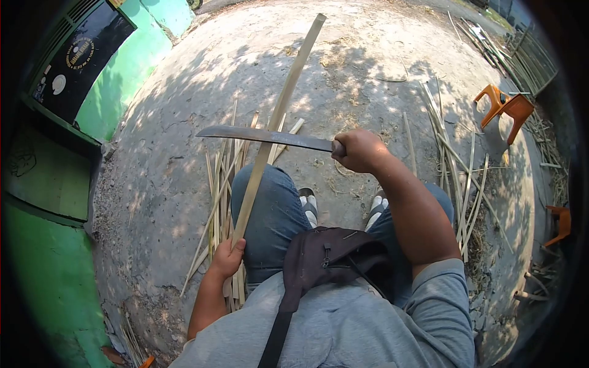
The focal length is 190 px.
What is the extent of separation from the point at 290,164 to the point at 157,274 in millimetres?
964

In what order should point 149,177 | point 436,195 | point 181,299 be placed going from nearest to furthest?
point 436,195 → point 181,299 → point 149,177

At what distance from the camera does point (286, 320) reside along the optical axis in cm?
20.4

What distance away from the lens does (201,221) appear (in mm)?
808

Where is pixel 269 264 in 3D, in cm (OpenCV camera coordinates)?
(-5.9, 17.5, 40.4)

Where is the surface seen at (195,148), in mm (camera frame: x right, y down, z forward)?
(-564, -218, 937)

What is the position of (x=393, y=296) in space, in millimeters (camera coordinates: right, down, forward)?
(210, 234, 317)

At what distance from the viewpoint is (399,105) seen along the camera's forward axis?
845 mm

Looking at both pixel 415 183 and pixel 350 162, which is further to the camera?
pixel 350 162

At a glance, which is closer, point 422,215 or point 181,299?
point 422,215

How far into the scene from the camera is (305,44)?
0.34m

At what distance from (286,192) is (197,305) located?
348 millimetres

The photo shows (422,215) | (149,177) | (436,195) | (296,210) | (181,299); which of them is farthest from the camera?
(149,177)

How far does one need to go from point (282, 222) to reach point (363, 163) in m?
0.21

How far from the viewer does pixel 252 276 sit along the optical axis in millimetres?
427

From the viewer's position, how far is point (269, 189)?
412 millimetres

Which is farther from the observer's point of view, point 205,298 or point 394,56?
point 394,56

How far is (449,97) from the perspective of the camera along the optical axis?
31.76 inches

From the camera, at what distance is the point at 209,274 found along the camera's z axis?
1.175ft

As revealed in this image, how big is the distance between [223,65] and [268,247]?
4.597 feet

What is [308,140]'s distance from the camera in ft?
1.23

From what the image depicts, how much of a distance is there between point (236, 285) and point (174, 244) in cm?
39.2

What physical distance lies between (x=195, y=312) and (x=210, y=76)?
4.726 ft
